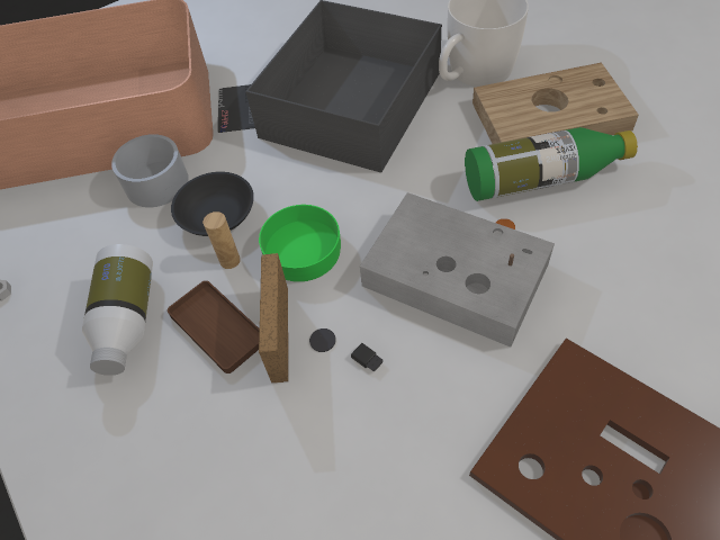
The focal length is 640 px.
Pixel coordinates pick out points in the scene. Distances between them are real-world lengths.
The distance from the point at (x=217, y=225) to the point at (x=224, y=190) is 11.8 cm.
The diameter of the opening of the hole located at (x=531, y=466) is 2.1 cm.
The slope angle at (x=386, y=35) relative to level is 90 degrees.
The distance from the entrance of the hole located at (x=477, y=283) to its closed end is 1.7 cm.
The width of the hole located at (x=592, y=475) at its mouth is 1.6 cm.
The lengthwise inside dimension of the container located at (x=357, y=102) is 18.8 cm.
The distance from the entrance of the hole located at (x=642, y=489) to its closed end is 0.9 cm.
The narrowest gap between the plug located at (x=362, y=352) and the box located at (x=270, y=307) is 5.9 cm.
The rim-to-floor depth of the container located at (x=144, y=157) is 4.0 cm.
